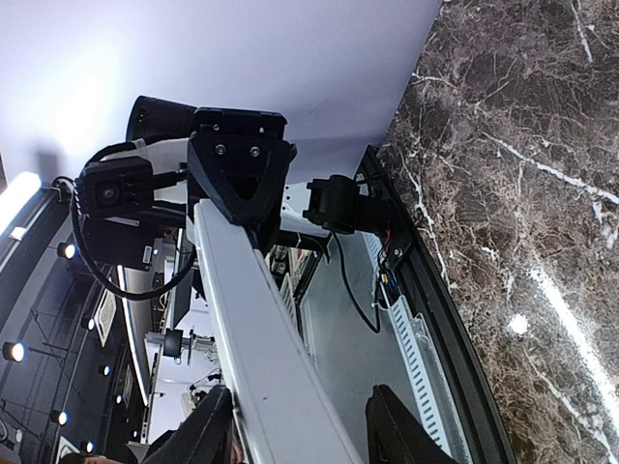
The spot at pixel (218, 114) is how far from the camera? A rough figure will do. Tell me briefly. I'd say 0.21 m.
The spot at pixel (233, 369) is how far from the camera? A rough figure will do. Tell me briefly. I'd say 0.09 m.
The spot at pixel (456, 328) is how far from the camera? A rough figure will do. Tell me briefly. I'd say 0.36 m.
The spot at pixel (347, 225) is how far from the camera? A rough figure will do. Tell me briefly. I'd say 0.52 m.
